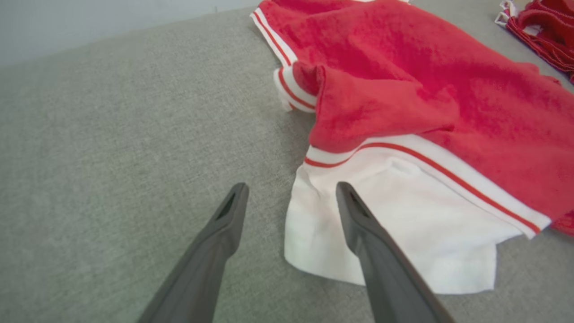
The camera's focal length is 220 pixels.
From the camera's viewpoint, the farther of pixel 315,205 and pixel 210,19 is pixel 210,19.
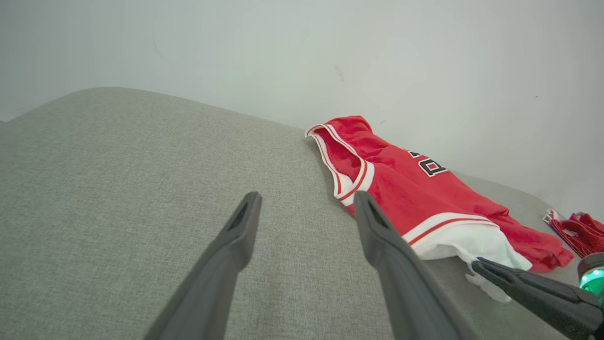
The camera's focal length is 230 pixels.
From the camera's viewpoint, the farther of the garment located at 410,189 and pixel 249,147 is pixel 249,147.
